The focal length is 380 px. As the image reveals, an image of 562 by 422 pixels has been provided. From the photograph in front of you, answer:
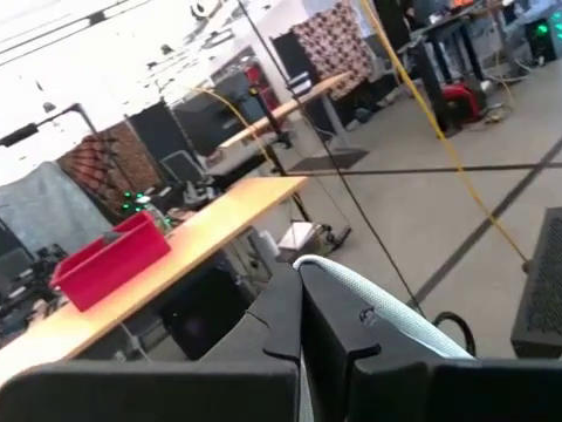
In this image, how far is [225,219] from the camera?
2058mm

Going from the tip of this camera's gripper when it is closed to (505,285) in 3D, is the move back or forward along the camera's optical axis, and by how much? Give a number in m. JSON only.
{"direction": "forward", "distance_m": 1.803}

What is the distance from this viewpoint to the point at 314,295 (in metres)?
0.083

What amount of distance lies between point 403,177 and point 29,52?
370.0cm

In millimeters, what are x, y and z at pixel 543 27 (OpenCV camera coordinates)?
(2681, -1869, 3927)

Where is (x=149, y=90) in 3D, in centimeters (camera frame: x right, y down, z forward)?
(-138.8, -126.4, 396.0)

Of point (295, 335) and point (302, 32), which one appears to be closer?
point (295, 335)

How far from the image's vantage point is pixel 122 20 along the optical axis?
3.777m

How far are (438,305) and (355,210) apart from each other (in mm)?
1470

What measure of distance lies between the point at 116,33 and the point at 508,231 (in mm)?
3862

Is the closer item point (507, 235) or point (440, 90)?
point (507, 235)

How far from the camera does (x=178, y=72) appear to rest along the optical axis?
13.296 feet

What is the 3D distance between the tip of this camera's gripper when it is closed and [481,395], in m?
0.075

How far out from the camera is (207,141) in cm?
308.0

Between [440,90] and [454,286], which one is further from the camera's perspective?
[440,90]

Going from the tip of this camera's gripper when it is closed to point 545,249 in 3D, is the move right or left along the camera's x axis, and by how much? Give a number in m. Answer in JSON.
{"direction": "right", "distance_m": 0.624}

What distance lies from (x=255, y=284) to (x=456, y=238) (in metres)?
1.308

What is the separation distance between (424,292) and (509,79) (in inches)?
127.32

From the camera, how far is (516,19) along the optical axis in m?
3.959

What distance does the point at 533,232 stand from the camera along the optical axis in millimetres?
2115

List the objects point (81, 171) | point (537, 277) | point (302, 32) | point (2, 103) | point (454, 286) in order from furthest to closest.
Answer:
point (302, 32) > point (2, 103) > point (81, 171) > point (454, 286) > point (537, 277)

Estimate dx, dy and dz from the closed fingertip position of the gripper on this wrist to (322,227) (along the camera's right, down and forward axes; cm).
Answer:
(32.7, 11.8, 297.3)

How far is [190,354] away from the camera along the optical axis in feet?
7.479

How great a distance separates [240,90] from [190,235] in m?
1.544

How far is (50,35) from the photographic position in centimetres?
354.9

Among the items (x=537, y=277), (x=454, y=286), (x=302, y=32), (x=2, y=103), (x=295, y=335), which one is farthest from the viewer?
(x=302, y=32)

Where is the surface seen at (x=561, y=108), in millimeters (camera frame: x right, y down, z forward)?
(2302, -841, 3158)
